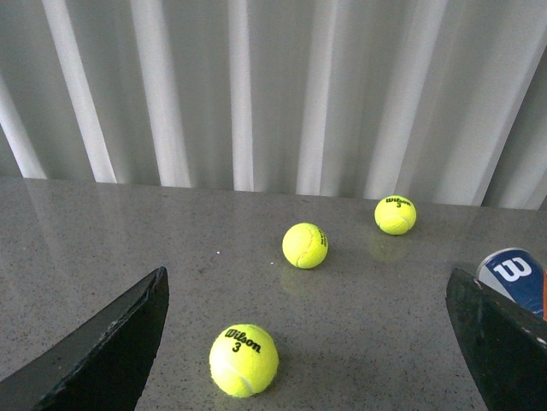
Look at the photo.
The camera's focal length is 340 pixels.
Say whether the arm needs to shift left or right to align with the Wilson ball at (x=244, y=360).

It's left for the Wilson ball at (x=244, y=360).

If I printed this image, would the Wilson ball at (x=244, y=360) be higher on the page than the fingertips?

No.

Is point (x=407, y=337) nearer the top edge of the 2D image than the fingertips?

No.

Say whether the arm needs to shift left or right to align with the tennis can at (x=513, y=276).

It's right for the tennis can at (x=513, y=276).

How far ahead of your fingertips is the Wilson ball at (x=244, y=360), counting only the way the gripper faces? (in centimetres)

12 centimetres or so.

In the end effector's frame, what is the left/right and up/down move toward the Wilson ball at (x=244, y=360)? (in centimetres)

Shift 4 centimetres to the left and 21 centimetres down.

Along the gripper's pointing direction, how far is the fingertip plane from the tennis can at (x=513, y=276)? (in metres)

Something like 0.20 metres.

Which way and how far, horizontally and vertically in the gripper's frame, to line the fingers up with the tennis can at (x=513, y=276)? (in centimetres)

The alignment correction needed for the tennis can at (x=513, y=276) in gripper coordinates is 25 centimetres to the right and 17 centimetres down.

